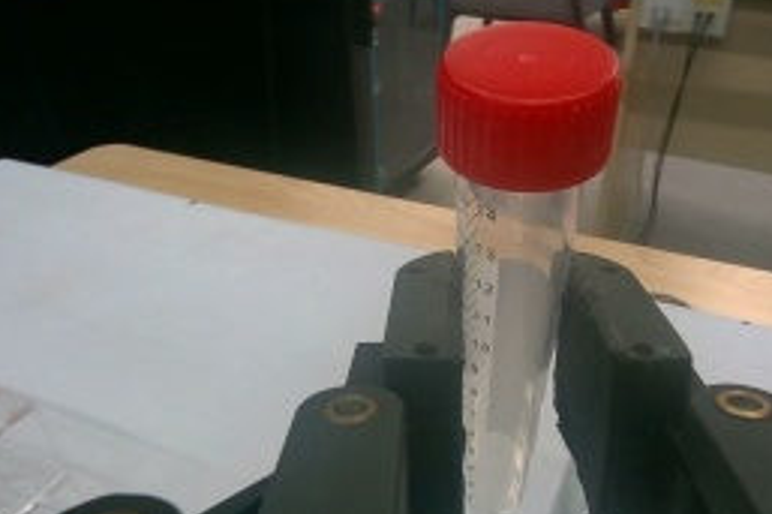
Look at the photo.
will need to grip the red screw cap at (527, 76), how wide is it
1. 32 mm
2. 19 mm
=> 2
